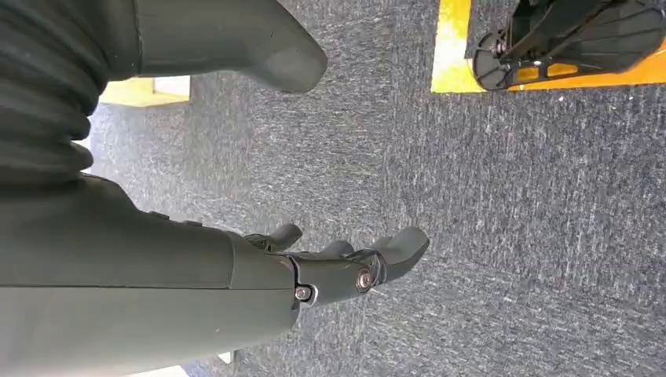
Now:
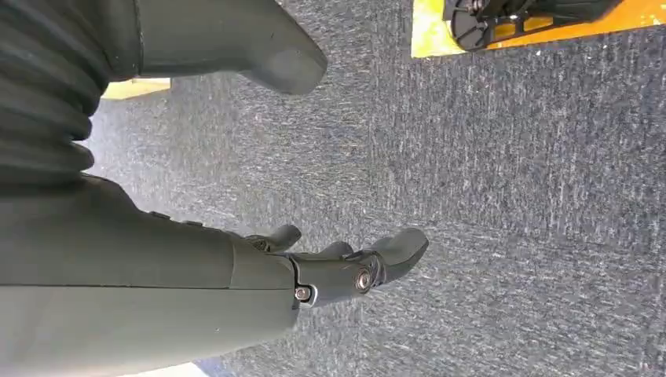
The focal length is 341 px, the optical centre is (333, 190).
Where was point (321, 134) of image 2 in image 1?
[335, 159]
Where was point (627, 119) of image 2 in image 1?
[652, 174]
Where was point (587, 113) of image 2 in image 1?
[610, 163]
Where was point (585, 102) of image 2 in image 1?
[608, 152]
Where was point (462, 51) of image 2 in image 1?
[482, 90]
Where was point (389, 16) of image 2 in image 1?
[410, 50]
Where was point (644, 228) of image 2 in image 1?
[665, 287]
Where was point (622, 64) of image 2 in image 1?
[648, 117]
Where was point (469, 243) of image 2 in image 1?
[479, 284]
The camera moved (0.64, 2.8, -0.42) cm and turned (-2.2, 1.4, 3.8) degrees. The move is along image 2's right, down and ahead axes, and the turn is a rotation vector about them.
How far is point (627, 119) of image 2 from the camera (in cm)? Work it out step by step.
Match in image 1: (652, 174)
Lens distortion: small
Without the rotation = (652, 174) rotated by (2.2, -1.4, -3.8) degrees = (636, 141)
Disparity in y = 141 - 119 = 22 px
Pixels from centre = 141 - 190 = -49 px
Depth = (focal length · move down - pixels from centre · move ahead) / disparity = (341 · 2.8 - (-49) · (-0.42)) / 22 = (954.8 - 20.58) / 22 = 934.22 / 22 = 42.5 cm
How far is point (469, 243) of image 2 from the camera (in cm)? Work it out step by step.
Match in image 1: (479, 284)
Lens distortion: small
Without the rotation = (479, 284) rotated by (2.2, -1.4, -3.8) degrees = (473, 260)
Disparity in y = 260 - 243 = 17 px
Pixels from centre = 260 - 190 = 70 px
Depth = (focal length · move down - pixels from centre · move ahead) / disparity = (341 · 2.8 - 70 · (-0.42)) / 17 = (954.8 - (-29.4)) / 17 = 984.2 / 17 = 57.9 cm
